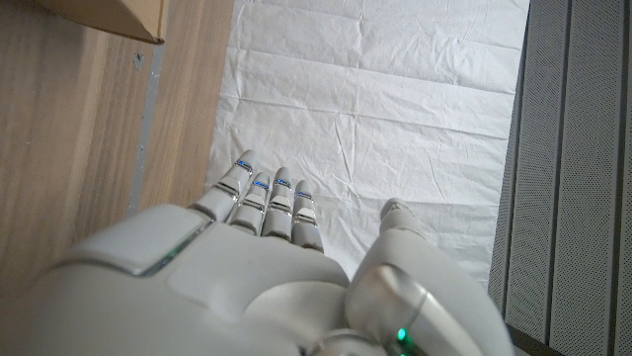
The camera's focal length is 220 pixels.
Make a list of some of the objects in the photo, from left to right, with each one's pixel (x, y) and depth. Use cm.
- white cloth: [369, 103]; 58.0 cm
- gray perforated metal panel: [497, 284]; 130.3 cm
- gray perforated metal panel: [535, 194]; 117.8 cm

